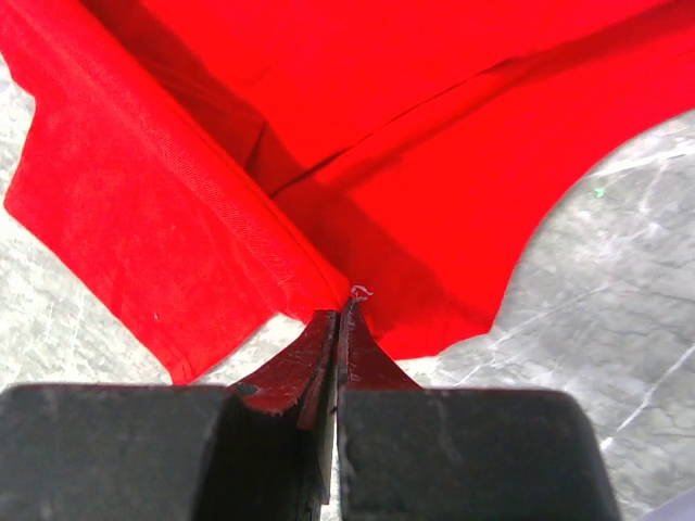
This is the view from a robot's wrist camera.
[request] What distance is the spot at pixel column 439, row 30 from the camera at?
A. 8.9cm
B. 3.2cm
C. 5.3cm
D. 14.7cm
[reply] D.
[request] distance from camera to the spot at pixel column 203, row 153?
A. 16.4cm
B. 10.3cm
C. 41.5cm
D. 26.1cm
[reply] A.
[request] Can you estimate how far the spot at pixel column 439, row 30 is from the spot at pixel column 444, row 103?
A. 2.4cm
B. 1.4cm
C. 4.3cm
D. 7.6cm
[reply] A.
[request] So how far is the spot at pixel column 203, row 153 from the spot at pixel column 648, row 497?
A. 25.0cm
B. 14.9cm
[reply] A.
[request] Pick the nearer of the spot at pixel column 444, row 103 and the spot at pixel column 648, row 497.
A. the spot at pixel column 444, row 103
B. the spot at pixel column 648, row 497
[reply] A.
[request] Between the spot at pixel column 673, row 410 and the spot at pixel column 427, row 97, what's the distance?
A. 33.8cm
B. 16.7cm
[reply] B.
